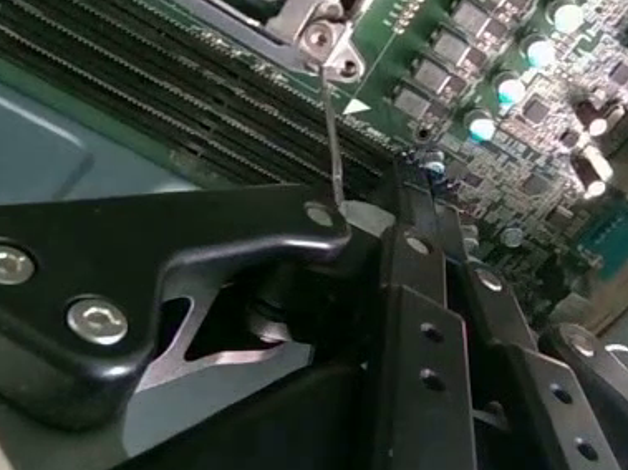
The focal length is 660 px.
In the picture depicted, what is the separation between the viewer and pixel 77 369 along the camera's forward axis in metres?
0.07

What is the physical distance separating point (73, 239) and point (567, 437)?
6.6 cm

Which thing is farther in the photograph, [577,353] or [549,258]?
[549,258]

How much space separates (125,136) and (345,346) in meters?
0.14

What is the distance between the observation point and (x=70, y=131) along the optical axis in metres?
0.22

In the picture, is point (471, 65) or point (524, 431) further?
point (471, 65)

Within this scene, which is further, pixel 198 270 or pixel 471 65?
pixel 471 65

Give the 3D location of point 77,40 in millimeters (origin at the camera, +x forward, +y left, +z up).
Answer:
(205, 72, 59)

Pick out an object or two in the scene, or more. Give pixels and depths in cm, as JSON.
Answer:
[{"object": "thin socket lever", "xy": [332, 129], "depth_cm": 21.1}]

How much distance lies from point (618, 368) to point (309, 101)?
13.3 cm

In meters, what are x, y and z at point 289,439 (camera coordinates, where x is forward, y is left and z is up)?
(0.073, 0.003, -0.023)

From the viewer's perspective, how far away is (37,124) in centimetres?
21.4

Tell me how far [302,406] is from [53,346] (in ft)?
0.09

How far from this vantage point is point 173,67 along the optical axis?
0.681ft

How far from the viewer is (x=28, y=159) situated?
200 millimetres

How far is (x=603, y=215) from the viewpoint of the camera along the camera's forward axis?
0.22 meters

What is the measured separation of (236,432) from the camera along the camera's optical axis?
0.07 m

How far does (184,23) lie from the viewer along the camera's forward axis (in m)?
0.20
